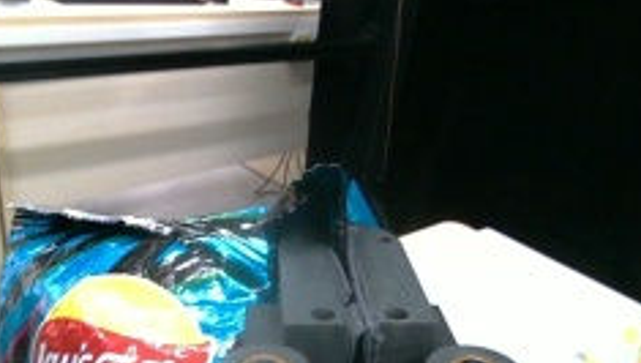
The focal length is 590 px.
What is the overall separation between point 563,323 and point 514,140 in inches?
40.60

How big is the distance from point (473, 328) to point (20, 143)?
48.45 inches

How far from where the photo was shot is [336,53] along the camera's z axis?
149.9cm

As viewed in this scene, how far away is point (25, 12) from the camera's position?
134.2 cm

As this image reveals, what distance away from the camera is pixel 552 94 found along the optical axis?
4.910ft

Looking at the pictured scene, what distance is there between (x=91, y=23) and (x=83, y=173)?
0.406 m

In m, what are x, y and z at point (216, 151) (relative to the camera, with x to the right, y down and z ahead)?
(-0.341, -0.095, 1.929)

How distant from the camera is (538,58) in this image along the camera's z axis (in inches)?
59.61

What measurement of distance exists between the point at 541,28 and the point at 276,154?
0.988 meters

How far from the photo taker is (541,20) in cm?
149.5

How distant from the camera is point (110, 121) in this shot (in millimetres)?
1581

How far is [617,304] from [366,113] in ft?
3.472

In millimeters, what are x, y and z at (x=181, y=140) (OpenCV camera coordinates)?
(-427, -123, 1801)

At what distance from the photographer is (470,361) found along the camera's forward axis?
7.5cm

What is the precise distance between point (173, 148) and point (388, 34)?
713 millimetres

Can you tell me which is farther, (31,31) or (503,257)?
(31,31)

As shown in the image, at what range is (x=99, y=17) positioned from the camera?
1.436m

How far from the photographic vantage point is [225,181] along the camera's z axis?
2.167 meters

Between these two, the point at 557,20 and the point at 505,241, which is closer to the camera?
the point at 505,241

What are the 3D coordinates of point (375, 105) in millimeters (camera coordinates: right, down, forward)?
(143, -202, 1638)
